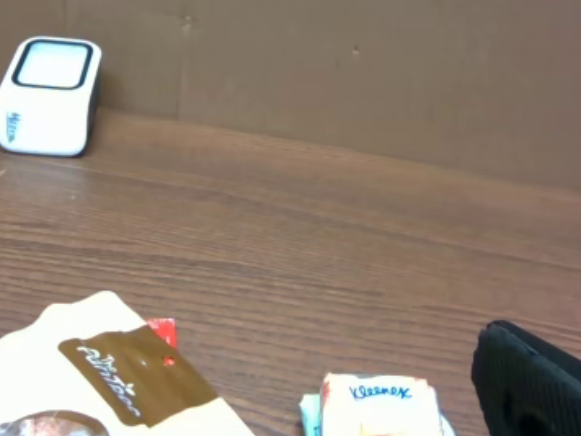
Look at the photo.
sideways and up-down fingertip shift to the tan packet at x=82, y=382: left 7 cm, then down 14 cm
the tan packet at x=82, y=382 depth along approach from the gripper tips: 12 cm
